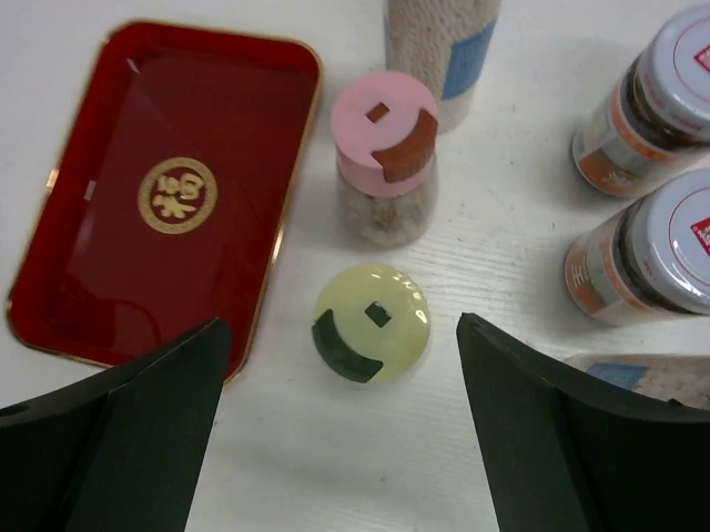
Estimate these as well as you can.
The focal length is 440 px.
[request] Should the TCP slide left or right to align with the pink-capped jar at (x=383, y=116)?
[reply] right
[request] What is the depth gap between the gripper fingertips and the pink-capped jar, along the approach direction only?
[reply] about 0.089 meters
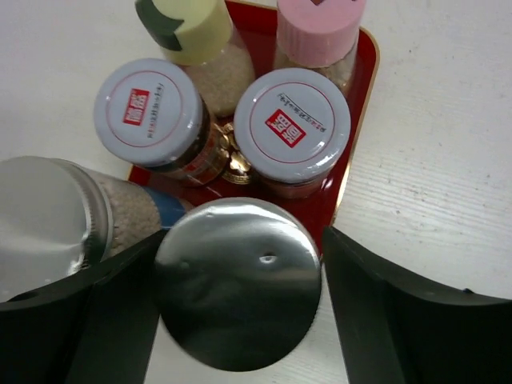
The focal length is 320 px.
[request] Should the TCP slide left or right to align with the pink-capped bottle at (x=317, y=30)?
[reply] right
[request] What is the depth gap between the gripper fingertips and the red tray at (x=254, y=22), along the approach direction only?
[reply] about 0.208 meters
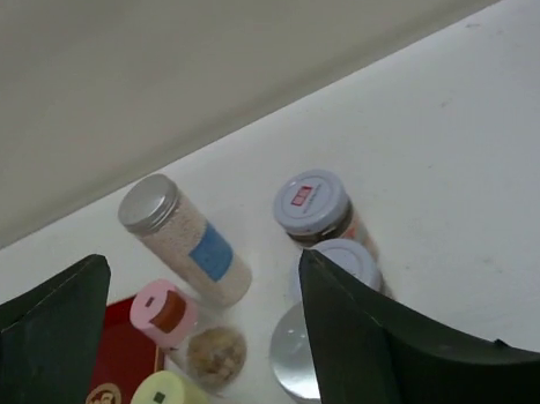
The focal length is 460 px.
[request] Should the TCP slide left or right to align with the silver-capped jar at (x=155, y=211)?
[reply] left
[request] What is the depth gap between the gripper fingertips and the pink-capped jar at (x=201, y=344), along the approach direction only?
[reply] about 0.098 meters
